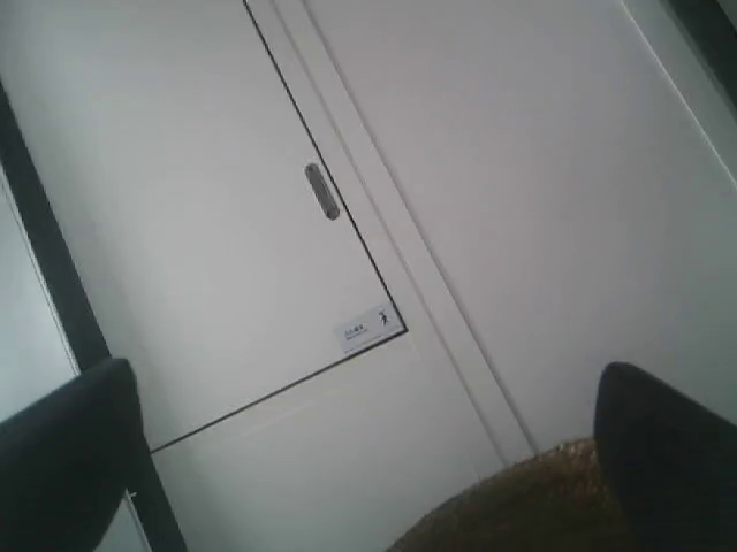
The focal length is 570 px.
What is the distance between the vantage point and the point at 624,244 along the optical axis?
108.5cm

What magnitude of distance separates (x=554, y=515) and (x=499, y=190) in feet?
2.639

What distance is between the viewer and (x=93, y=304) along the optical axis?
1.447 m

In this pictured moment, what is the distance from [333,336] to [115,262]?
60.9 cm

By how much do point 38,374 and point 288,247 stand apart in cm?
70.3

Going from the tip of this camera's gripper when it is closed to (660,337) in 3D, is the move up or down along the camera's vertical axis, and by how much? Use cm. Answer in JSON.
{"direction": "down", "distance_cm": 12.5}

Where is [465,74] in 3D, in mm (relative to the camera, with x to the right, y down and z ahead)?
(209, -376, 1208)

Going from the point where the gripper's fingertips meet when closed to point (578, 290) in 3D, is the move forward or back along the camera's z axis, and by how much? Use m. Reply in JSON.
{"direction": "forward", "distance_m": 0.981}

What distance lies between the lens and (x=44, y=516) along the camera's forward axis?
0.086m

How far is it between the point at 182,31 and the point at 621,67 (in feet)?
3.370

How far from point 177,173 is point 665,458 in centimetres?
142.4

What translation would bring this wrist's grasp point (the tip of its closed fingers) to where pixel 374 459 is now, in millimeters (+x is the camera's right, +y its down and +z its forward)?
(15, 404, 1075)

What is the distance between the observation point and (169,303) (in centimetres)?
137.9

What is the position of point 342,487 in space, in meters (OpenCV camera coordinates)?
(-0.052, 0.500, 1.209)

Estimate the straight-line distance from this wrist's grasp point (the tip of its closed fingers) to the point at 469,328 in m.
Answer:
1.070

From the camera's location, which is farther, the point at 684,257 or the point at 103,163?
the point at 103,163

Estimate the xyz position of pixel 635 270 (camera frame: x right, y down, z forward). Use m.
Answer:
(0.504, 0.037, 1.076)

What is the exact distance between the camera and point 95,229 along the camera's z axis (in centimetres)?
146.3

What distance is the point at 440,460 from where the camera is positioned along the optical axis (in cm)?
115.6

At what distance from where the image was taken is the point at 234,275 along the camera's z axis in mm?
1335

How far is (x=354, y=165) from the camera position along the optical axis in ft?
4.135

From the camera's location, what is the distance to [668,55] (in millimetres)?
1101

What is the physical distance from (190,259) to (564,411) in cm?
89.8
